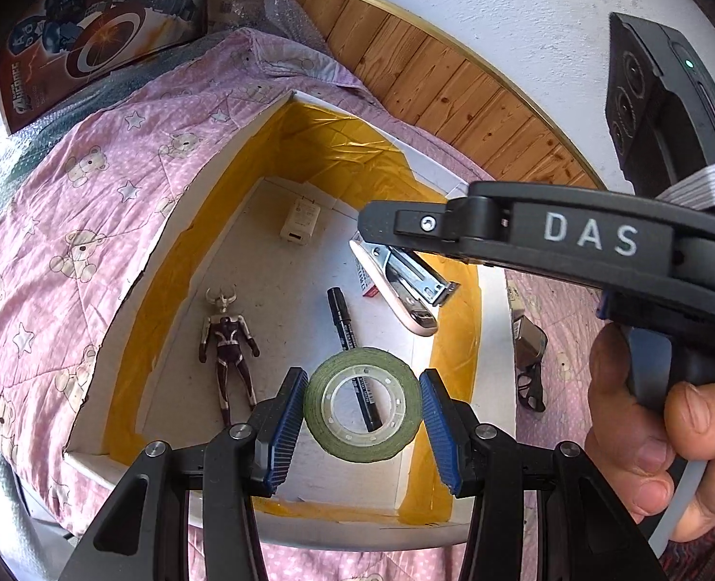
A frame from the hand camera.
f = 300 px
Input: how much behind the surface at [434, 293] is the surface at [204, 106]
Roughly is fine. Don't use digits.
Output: One hundred ninety-nine millimetres.
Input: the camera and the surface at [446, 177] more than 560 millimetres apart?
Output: No.
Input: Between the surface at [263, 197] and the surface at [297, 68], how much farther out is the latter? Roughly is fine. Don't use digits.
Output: One hundred sixty-five millimetres.
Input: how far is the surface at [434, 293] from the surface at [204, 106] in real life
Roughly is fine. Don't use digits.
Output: Four hundred eleven millimetres.
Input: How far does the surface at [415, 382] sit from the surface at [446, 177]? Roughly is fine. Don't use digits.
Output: Two hundred thirty-one millimetres.
